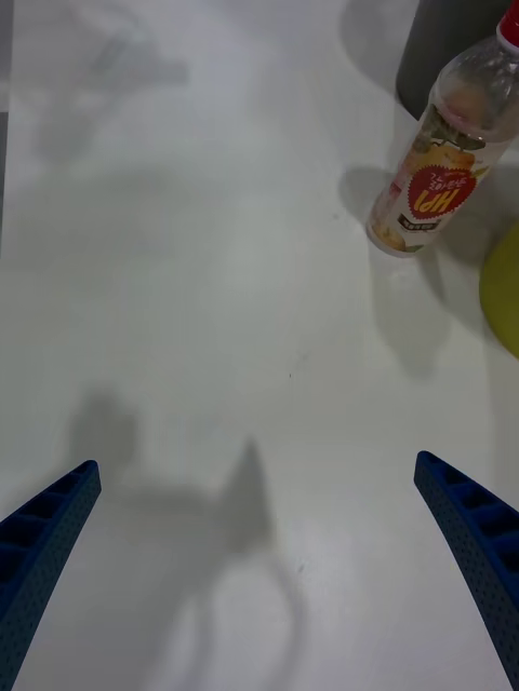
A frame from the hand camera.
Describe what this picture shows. A gripper with two dark blue ribbed fingers is over a pale, shadowed surface, with a labelled plastic bottle, a dark object and a yellow-green object near the right edge.
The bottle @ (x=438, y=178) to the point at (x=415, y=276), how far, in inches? 4.1 inches
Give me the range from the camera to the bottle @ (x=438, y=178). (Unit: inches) 12.2 inches
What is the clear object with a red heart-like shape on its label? It is a plastic drink bottle.
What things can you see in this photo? I can see a plastic bottle, part of a dark object, part of a yellow-green object, a pale surface and two dark blue gripper fingers.
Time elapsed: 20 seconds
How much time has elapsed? 20 seconds have elapsed.
